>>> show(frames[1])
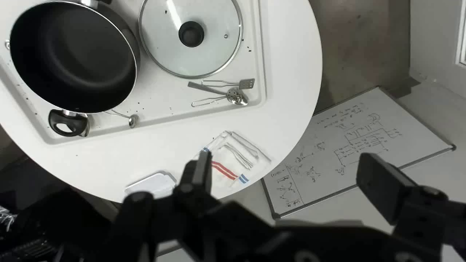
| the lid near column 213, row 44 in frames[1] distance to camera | 666 millimetres. |
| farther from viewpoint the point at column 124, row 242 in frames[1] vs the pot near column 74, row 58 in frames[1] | The pot near column 74, row 58 in frames[1]. |
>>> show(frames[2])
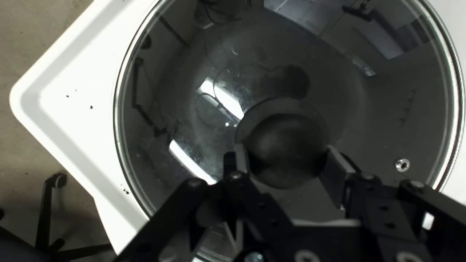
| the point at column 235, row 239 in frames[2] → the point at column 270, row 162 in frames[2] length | 52 millimetres. |
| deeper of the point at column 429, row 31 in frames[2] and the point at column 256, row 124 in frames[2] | The point at column 429, row 31 in frames[2]. |
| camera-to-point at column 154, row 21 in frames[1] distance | 624 millimetres. |
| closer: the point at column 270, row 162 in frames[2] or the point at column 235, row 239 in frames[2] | The point at column 235, row 239 in frames[2]. |
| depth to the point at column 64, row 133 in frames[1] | 628 millimetres. |
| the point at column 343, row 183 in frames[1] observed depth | 1228 millimetres. |
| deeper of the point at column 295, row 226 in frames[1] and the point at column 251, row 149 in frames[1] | The point at column 251, row 149 in frames[1]. |
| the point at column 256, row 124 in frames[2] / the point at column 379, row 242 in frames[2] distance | 95 millimetres. |
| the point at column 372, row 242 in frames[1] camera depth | 89 millimetres. |
